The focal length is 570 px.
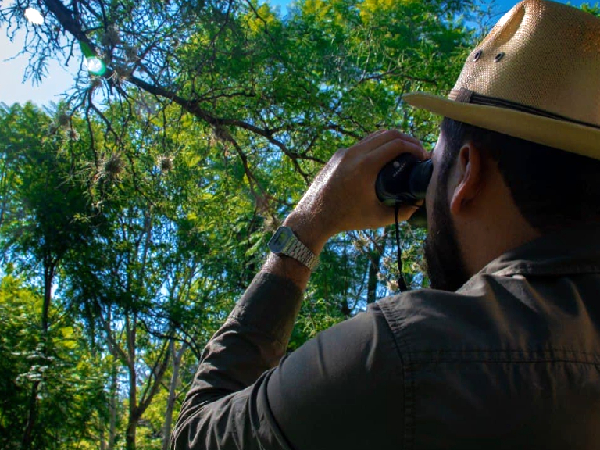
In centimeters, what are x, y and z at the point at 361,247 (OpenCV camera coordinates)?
(38, 14, 354)

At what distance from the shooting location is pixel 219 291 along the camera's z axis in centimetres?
1047

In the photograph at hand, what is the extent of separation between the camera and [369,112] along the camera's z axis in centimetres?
406

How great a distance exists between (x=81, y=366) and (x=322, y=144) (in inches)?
269

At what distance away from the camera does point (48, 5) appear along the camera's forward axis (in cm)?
314

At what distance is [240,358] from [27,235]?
26.1 ft

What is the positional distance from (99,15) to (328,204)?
8.59ft

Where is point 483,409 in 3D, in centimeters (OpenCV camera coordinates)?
(22, 22, 69)

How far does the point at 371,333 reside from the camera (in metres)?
0.75

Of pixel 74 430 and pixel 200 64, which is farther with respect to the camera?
pixel 74 430

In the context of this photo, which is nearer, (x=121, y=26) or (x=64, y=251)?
(x=121, y=26)

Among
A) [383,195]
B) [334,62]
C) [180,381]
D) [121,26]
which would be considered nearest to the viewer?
[383,195]

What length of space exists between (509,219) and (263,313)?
0.47m

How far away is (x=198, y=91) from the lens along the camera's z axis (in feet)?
12.6

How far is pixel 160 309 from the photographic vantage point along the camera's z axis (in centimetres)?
934

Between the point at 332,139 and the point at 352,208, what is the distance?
2.96m

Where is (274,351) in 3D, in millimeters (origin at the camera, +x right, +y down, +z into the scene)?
(-48, 240, 1070)

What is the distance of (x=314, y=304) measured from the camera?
670cm

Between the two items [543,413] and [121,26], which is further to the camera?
[121,26]

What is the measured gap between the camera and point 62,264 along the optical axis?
8125mm

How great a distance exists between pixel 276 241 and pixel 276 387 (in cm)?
42

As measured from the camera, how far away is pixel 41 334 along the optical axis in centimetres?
816

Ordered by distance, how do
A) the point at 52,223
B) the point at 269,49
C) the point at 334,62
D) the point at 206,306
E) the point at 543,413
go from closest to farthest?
the point at 543,413 → the point at 269,49 → the point at 334,62 → the point at 52,223 → the point at 206,306
